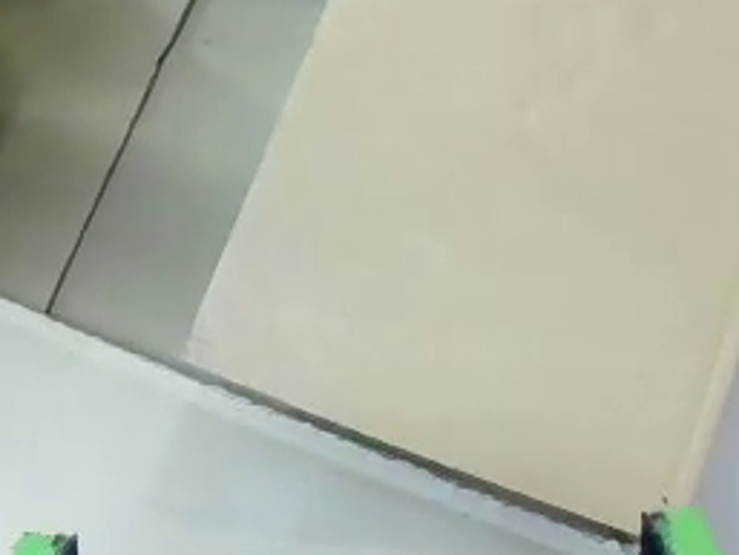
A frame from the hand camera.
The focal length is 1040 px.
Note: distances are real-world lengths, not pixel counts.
A straight line from the point at (133, 464) to the point at (159, 67) would be 19.5 cm long.
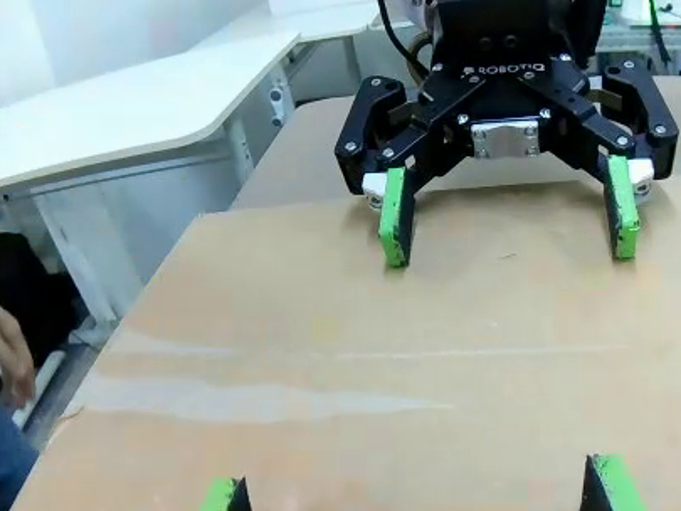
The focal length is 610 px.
A straight line from the point at (285, 29) to the point at (444, 347) would be 160.2 cm long.
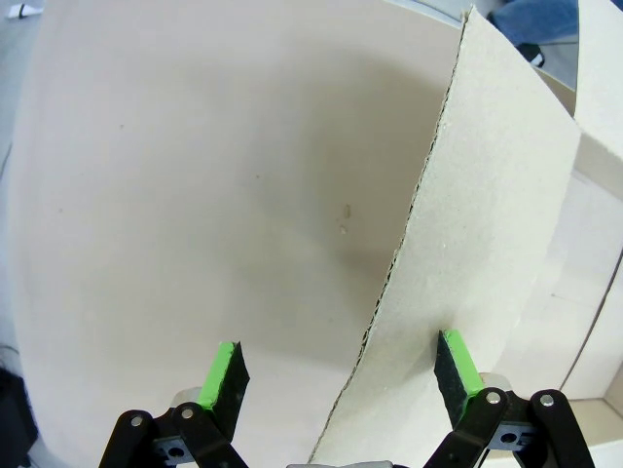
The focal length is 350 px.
A straight line from the point at (216, 160) to the point at (63, 288) would be 19.5 cm long.
